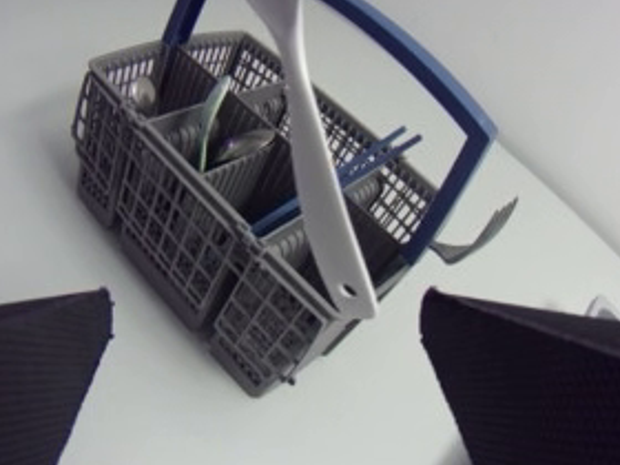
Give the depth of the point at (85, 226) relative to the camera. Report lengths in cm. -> Approximately 34.3 cm.
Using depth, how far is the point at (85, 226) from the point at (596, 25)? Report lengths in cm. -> 67.5 cm or so.
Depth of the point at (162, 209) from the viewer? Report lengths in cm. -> Somewhere near 28.0 cm.
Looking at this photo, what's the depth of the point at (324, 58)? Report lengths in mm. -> I'd estimate 668 mm.
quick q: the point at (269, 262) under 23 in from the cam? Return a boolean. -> True
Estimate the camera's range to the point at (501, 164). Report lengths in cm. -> About 68.2 cm from the camera.
